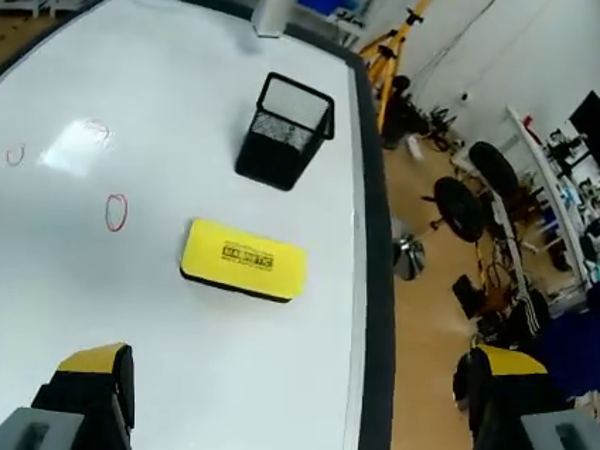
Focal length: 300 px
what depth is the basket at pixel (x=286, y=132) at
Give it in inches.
10.7 inches
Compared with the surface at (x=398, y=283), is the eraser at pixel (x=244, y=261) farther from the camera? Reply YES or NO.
NO
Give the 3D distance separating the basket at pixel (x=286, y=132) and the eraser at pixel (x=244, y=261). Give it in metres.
0.124 metres
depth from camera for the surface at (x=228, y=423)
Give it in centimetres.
20.2 centimetres
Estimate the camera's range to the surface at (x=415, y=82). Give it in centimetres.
237.2 centimetres
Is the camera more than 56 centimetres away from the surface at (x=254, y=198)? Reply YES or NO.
NO
